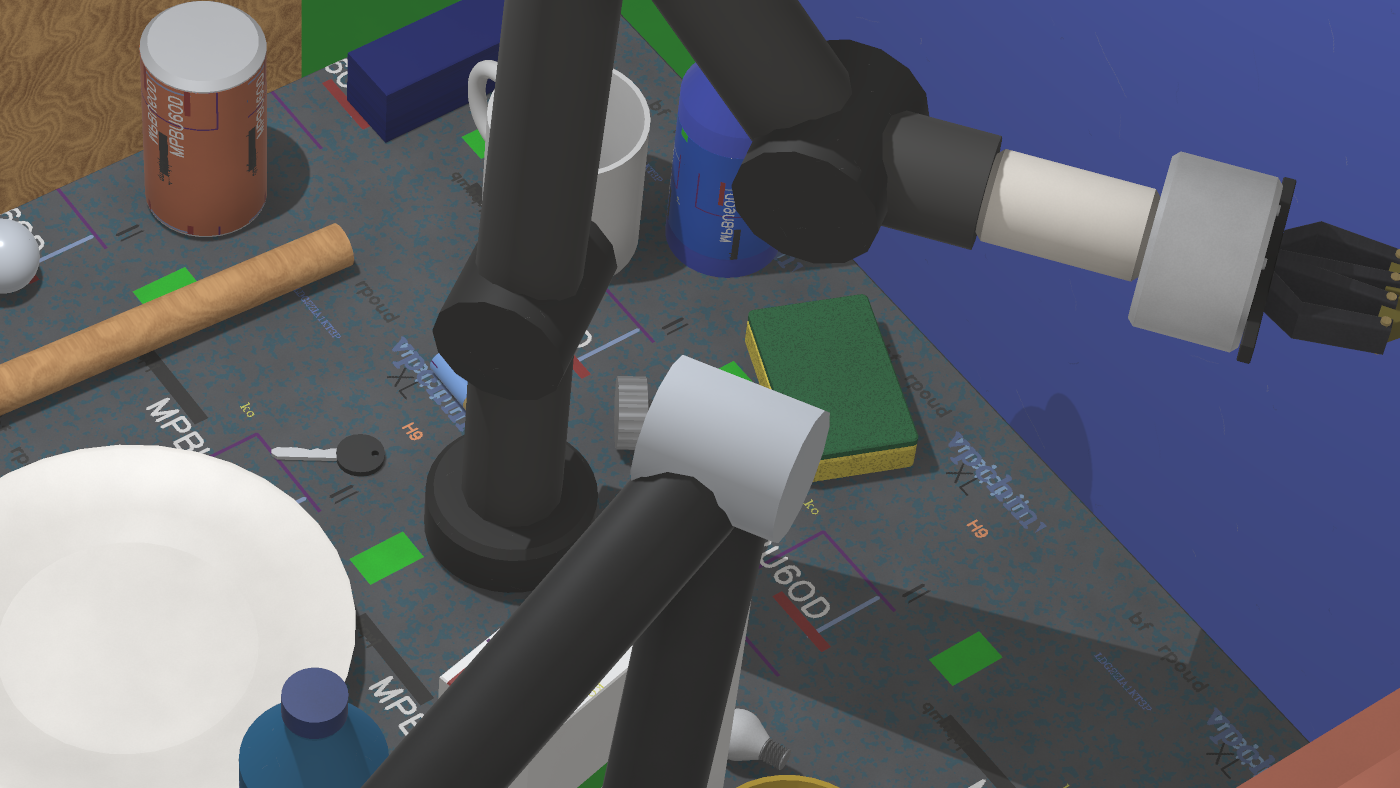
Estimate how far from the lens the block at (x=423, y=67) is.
The camera is 7.4 feet from the block at (x=423, y=67).

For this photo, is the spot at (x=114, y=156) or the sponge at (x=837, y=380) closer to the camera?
The closer one is the sponge at (x=837, y=380).

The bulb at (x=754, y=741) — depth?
Its depth is about 6.6 feet.

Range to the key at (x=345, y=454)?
It's about 7.0 feet away.

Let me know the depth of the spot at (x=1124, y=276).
The camera is 5.8 feet from the spot at (x=1124, y=276).

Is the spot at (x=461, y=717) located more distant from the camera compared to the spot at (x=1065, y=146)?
Nope

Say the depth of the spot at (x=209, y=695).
The depth is 6.6 feet.

